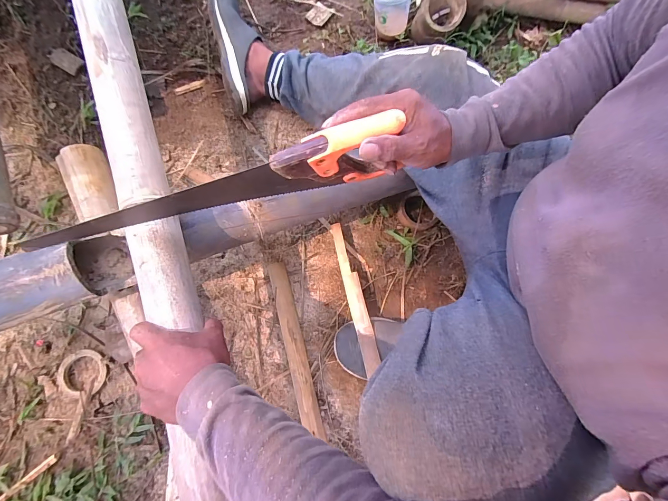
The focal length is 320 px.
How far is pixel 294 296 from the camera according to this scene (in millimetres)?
631

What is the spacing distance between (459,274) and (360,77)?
0.412 meters

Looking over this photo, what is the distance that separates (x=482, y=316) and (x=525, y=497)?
0.131m

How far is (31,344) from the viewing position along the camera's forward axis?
617 millimetres

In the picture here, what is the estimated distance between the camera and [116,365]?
594 millimetres

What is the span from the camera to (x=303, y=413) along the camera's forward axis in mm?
572

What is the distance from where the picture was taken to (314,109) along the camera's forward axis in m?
0.632

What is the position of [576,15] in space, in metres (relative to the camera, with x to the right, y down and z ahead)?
(0.548, -0.532, 0.726)

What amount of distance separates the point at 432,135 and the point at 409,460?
0.282 metres

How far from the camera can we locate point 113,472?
0.557 meters

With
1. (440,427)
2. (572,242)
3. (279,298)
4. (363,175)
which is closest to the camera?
(440,427)

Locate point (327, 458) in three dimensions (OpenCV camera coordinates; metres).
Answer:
(-0.005, 0.167, 0.259)

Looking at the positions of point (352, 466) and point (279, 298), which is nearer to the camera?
point (352, 466)

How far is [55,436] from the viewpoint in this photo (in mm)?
578

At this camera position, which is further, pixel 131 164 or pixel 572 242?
pixel 131 164

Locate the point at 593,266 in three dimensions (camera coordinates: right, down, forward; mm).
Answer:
(157, 10, 194)

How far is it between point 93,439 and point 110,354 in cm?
15.4

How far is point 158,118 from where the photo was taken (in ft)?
2.285

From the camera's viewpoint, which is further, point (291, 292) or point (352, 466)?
point (291, 292)

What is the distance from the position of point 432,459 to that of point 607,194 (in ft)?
0.662

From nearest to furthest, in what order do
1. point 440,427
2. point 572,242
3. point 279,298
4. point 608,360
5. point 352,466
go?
1. point 608,360
2. point 440,427
3. point 572,242
4. point 352,466
5. point 279,298

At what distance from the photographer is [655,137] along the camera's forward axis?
18.1 cm

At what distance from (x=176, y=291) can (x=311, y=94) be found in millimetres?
448
